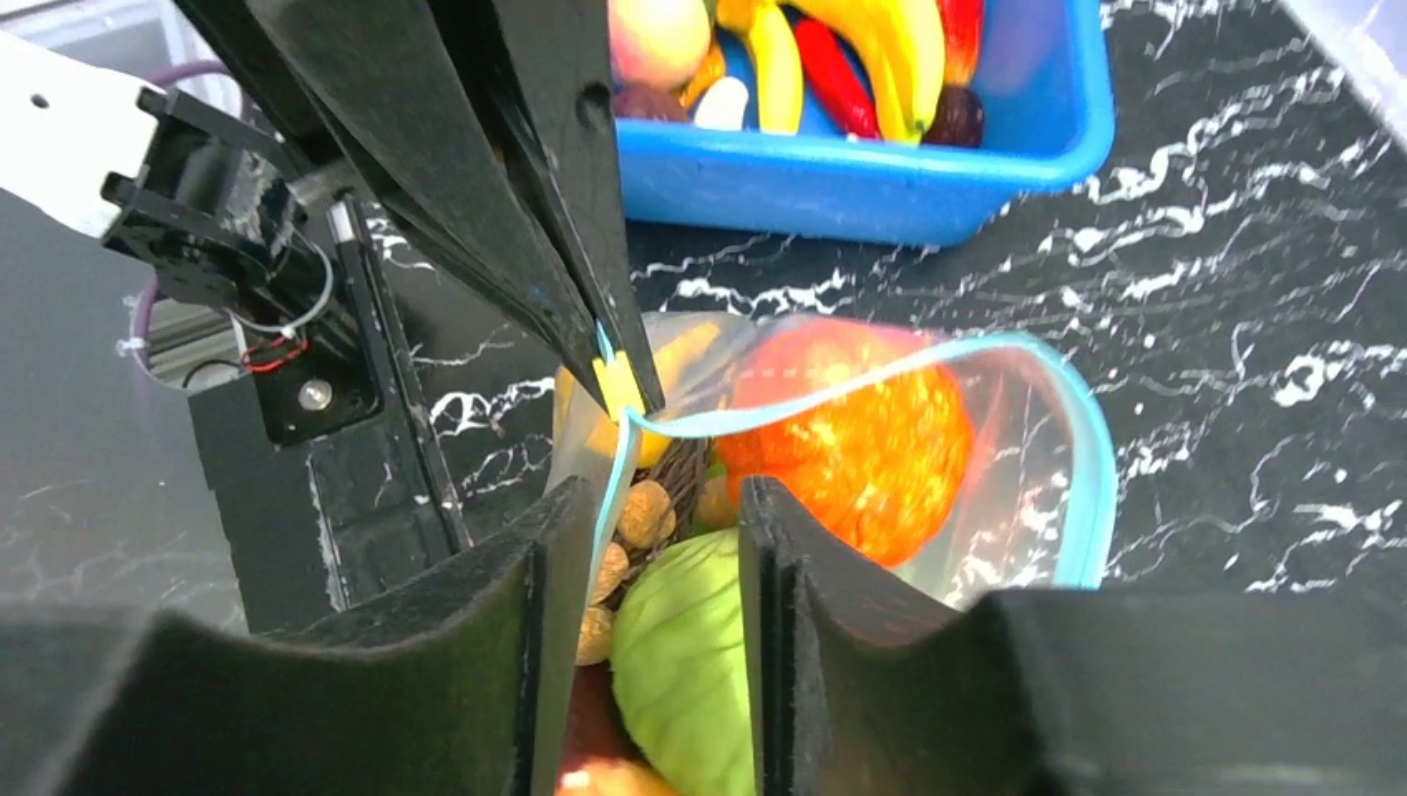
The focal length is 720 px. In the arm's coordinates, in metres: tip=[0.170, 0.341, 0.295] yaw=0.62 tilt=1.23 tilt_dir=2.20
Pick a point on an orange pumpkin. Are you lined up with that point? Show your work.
Orange pumpkin: at (866, 455)
Spot straight below the gripper: (687, 601)
Offset right in the image ≈ 0.055 m
Offset up in the image ≈ 0.021 m
Image right, in the arm's axes = (cos(yaw), sin(yaw)) = (cos(0.62), sin(0.62)) = (0.814, 0.581)
Image up, in the arm's axes = (-sin(yaw), cos(yaw)) = (-0.581, 0.814)
Move = offset right * image right + offset up * image up = 0.055 * (0.814, 0.581) + 0.021 * (-0.581, 0.814) = (0.033, 0.049) m
Target = tip + move = (0.170, 0.341) + (0.033, 0.049) = (0.203, 0.390) m
Distance to move = sqrt(0.033^2 + 0.049^2) = 0.059 m
Lined up (within 0.02 m)? 0.059 >= 0.02, so no
